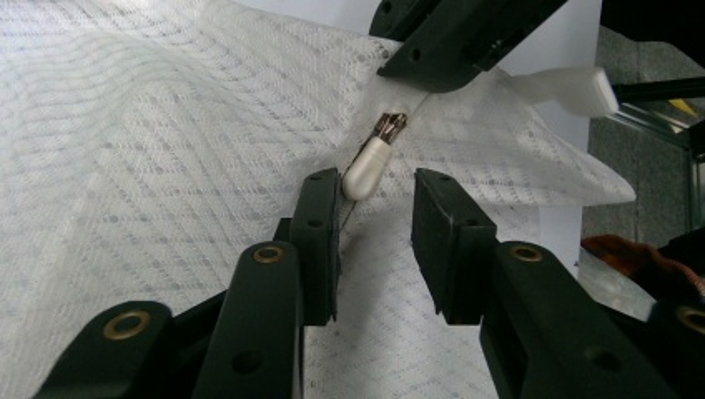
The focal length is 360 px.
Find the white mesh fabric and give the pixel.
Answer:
[168,150]

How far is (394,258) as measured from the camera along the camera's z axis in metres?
0.126

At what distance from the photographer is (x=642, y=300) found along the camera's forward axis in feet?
0.669

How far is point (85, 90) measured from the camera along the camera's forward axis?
12.4 centimetres

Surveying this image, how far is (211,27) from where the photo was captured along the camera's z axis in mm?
139

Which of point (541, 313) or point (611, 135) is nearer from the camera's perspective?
point (541, 313)

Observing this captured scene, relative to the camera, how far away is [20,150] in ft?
0.376

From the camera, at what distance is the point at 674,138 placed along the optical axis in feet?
3.375

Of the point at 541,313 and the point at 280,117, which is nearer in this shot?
the point at 541,313

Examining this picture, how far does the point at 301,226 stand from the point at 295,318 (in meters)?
0.022

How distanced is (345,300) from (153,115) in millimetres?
89

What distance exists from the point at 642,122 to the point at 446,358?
1.236 m

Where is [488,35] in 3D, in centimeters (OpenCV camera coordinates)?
(3.2, -3.9, 8.5)

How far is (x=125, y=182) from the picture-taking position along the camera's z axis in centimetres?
11.4

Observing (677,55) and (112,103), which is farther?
(677,55)

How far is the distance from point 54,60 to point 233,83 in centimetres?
6.3

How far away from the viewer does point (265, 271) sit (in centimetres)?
5.9

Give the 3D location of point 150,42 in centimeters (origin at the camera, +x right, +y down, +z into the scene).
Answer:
(-7.8, -6.1, 13.8)
